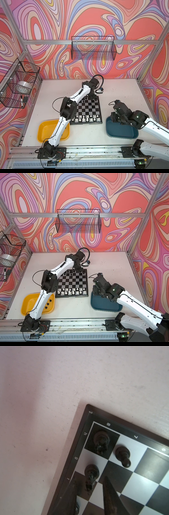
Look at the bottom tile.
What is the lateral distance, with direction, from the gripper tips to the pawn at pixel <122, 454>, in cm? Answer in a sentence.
To line the gripper up with the pawn at pixel <122, 454>, it needs to move 3.6 centimetres to the right.
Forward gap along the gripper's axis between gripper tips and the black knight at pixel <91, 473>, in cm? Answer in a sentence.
In the pointing direction, the distance still to close between the jaws and the black knight at pixel <91, 473> is 1.0 centimetres.
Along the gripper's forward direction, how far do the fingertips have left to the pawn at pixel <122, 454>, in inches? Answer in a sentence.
Looking down the gripper's axis, the fingertips are behind the pawn at pixel <122, 454> by 0.5 inches.
